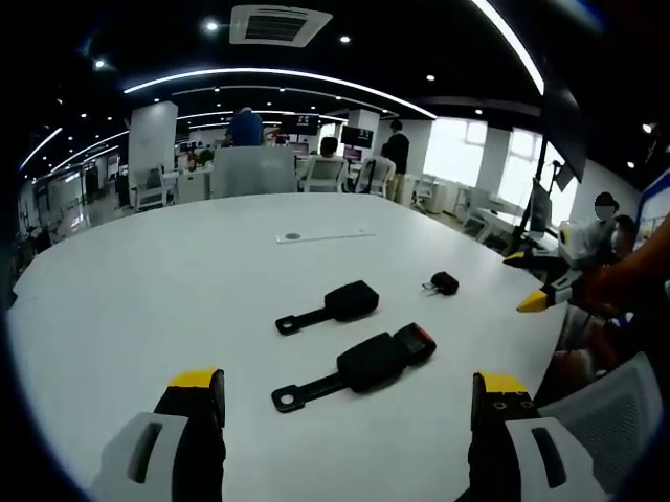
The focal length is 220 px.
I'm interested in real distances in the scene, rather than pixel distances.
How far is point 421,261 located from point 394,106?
603.1cm

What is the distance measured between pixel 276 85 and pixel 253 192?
15.859 feet

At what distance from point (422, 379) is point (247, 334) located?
0.770ft

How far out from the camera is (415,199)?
4158 mm

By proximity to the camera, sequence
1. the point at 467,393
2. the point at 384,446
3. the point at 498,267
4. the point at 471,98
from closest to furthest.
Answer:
the point at 384,446
the point at 467,393
the point at 498,267
the point at 471,98

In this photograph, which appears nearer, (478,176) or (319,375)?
(319,375)

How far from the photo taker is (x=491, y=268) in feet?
1.87

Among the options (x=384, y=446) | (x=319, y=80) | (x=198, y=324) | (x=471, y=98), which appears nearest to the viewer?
(x=384, y=446)

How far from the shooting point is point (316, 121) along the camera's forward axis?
3.14 metres

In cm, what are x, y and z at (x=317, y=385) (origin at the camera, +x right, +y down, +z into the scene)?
(-3.0, 12.9, 21.8)

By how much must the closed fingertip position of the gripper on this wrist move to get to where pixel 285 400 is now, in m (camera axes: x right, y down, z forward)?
(-0.067, 0.080, 0.082)

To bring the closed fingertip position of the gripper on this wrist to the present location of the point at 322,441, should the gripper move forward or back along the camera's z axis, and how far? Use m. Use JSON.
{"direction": "forward", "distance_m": 0.048}

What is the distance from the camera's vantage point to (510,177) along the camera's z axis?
299.9cm

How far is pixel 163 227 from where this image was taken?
0.55 meters

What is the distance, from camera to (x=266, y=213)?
0.72 metres

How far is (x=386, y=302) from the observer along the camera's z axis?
1.217 ft

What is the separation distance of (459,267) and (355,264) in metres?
0.29

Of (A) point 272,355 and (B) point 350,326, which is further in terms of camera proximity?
(B) point 350,326

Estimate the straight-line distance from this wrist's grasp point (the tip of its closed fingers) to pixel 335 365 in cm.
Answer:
14.7

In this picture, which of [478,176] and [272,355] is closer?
[272,355]

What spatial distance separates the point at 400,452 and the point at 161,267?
1.752 ft

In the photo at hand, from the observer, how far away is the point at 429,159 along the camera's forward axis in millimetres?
4634

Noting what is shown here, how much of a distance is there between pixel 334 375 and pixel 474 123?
519.5 cm

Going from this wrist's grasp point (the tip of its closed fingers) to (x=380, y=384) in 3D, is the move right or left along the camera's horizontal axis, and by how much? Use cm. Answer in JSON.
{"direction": "right", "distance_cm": 3.7}

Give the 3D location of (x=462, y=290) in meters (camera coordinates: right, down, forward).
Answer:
(0.256, 0.048, 0.437)

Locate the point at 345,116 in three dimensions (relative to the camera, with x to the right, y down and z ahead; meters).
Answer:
(0.015, -4.553, 5.523)

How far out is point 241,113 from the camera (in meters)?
2.00
